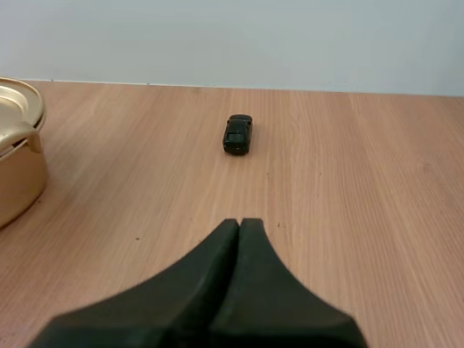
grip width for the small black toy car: 0.027 m
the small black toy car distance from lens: 0.348 m
